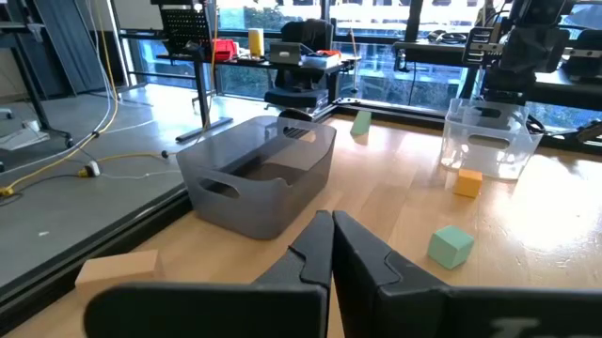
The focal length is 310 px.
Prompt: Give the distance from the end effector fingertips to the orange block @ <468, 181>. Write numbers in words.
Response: forty centimetres

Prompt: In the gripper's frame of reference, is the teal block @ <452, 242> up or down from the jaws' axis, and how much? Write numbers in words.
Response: down: twelve centimetres

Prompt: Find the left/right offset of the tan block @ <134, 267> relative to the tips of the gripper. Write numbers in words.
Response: left: sixteen centimetres

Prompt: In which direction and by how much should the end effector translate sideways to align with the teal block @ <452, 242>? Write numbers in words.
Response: right: fourteen centimetres

